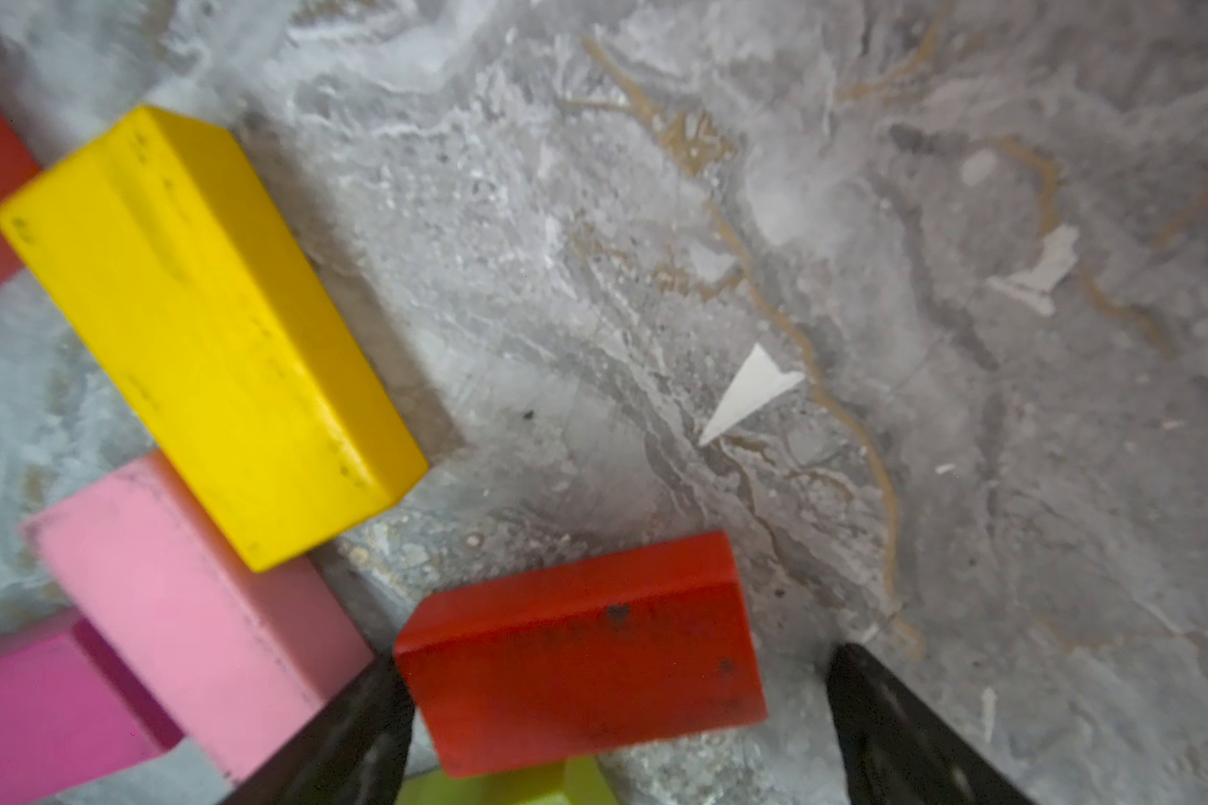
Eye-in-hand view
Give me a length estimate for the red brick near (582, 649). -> Estimated 2.3 inches.
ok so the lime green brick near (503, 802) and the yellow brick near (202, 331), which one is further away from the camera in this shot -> Looks like the lime green brick.
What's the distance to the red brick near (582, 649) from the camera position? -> Roughly 3.1 inches.
